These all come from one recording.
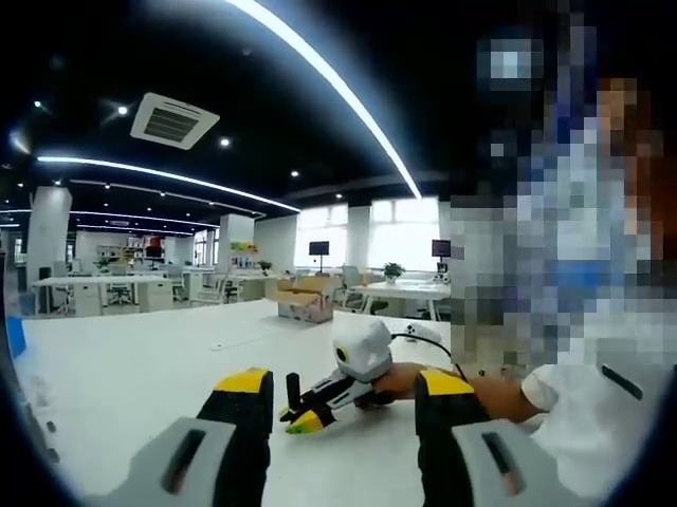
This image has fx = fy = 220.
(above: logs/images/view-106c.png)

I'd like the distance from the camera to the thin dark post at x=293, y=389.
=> 0.25 m.
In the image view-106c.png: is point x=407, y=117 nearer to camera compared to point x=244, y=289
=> Yes.
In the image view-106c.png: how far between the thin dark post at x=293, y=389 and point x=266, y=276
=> 4.14 m.
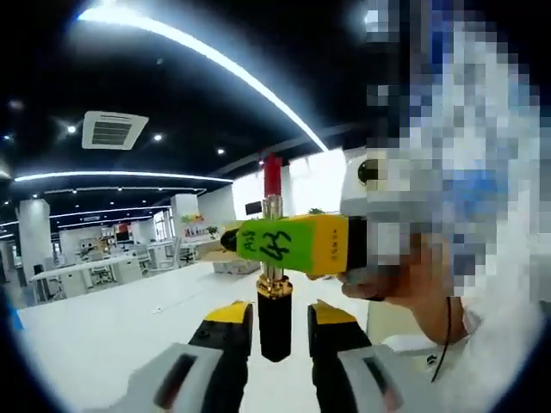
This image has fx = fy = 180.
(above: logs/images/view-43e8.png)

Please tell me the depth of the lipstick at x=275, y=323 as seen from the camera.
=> 0.09 m.
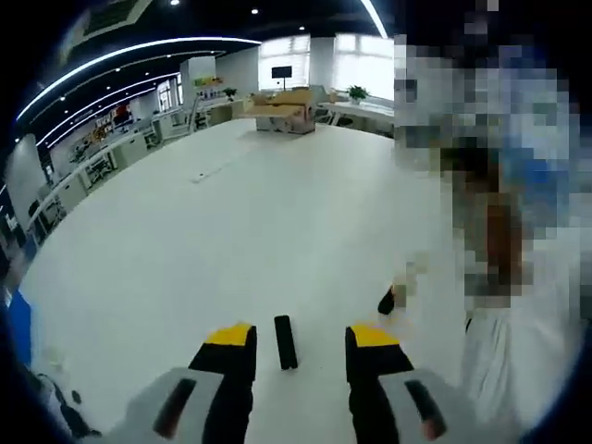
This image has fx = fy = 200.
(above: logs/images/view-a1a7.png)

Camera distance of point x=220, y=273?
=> 0.23 m.
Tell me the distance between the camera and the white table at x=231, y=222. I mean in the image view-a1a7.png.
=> 0.30 m.
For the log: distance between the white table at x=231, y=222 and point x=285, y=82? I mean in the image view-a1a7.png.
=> 5.17 m.
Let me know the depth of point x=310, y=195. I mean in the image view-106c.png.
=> 5.26 m.
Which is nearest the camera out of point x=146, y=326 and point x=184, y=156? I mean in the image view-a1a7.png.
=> Point x=146, y=326.
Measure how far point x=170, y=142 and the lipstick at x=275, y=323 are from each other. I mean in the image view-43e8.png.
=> 4.00 m.
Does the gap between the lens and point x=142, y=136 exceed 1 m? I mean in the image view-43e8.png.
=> Yes.
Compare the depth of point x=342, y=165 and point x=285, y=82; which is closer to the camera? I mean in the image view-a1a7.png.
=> Point x=342, y=165.
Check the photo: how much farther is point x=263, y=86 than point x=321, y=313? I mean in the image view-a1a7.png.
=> 3.87 m.
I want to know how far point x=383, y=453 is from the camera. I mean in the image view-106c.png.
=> 0.22 m.
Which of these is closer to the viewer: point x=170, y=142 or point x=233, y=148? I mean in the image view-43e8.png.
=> Point x=170, y=142.
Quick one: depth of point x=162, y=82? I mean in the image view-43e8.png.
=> 1.47 m.
